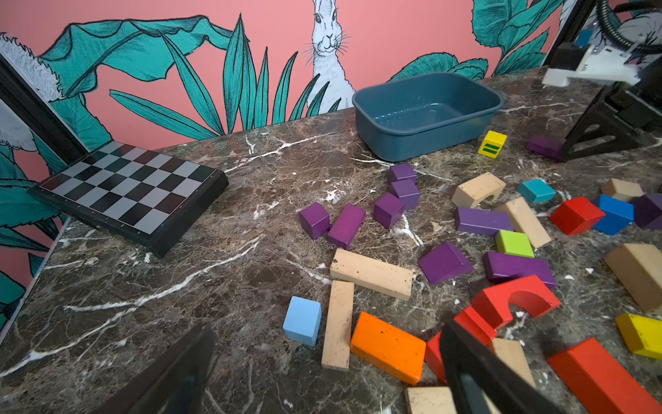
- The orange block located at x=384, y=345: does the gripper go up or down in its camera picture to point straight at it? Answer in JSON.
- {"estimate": "down"}
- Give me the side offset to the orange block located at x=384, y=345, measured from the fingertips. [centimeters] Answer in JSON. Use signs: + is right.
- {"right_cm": 5.1}
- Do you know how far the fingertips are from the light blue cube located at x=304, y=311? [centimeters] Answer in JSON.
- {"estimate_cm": 13.4}
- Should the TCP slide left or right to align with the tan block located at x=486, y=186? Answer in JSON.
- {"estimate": "right"}
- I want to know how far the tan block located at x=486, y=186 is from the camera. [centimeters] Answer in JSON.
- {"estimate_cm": 31.6}
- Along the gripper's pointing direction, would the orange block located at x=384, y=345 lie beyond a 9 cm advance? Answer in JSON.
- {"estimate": false}
